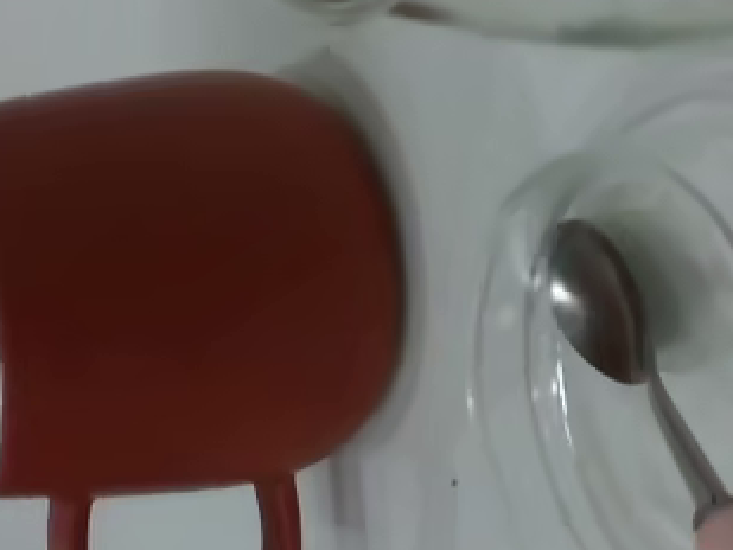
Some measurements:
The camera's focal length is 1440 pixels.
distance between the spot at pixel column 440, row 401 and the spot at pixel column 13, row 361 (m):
0.090
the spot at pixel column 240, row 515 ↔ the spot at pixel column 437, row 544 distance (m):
0.115
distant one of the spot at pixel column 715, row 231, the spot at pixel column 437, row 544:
spot at pixel column 437, row 544
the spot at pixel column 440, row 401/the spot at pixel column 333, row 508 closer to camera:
spot at pixel column 440, row 401
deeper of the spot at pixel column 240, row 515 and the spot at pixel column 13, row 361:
spot at pixel column 240, row 515
